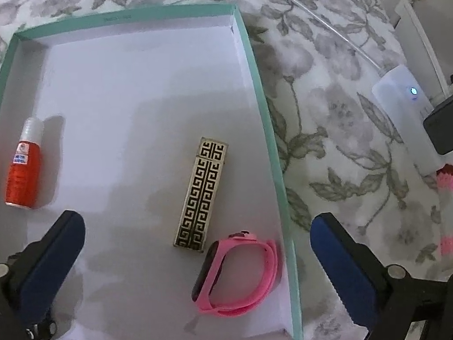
Suppose I flip the picture like a mirror. Where does the red bottle @ (x=21, y=184) land relative to the gold patterned bar: right or left?
right
Should a gripper that must stay clear of the red bottle @ (x=21, y=184) avoid moving right from the gold patterned bar, as seen by the camera?
no
